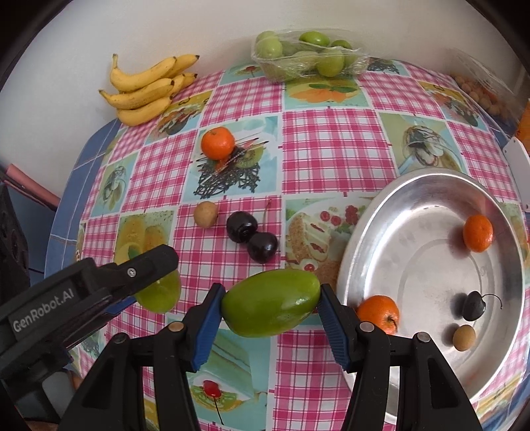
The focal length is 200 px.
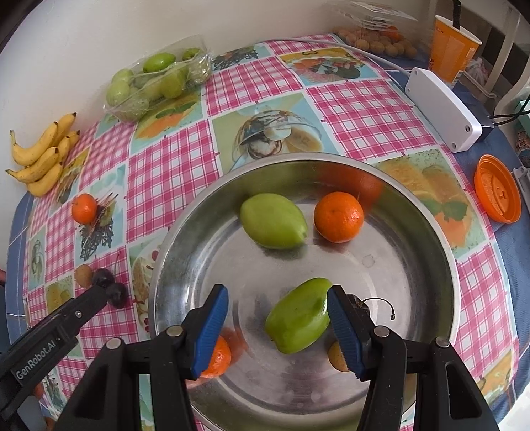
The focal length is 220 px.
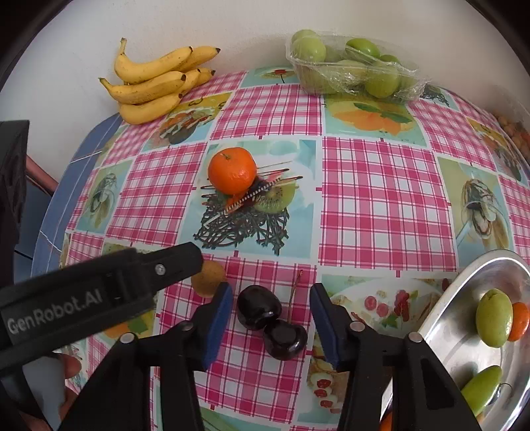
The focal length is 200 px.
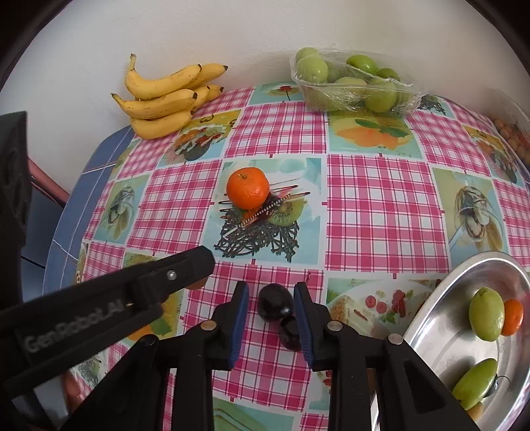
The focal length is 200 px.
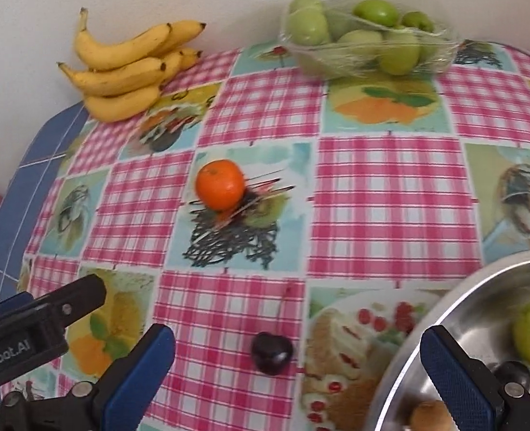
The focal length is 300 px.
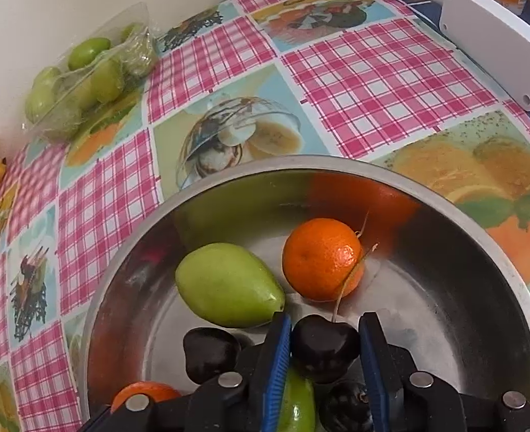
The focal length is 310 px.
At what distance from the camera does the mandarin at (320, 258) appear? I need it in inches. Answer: approximately 4.9 inches
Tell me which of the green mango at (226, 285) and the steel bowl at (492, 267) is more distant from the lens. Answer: the green mango
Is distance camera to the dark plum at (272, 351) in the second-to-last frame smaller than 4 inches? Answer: nope
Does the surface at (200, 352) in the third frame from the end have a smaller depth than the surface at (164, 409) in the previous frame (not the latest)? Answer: yep
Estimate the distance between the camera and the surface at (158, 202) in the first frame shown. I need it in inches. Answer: approximately 9.3 inches
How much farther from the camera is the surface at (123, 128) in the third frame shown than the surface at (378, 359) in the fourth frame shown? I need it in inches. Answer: 9.5 inches
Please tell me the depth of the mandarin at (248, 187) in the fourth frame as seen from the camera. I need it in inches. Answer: approximately 6.9 inches
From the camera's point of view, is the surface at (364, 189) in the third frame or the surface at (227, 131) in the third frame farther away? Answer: the surface at (227, 131) in the third frame
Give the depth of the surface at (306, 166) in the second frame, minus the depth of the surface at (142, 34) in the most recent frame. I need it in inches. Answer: -3.7 inches
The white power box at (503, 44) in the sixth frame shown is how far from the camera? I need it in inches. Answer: approximately 5.7 inches
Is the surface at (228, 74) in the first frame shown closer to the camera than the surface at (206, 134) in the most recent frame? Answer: nope
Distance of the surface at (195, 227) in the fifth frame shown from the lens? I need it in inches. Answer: approximately 9.8 inches
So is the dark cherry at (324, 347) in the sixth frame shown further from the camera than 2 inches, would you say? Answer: yep
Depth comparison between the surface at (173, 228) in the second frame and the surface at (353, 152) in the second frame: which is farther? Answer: the surface at (353, 152) in the second frame
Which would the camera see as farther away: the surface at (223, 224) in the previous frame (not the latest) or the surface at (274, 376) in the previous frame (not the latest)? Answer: the surface at (223, 224) in the previous frame (not the latest)
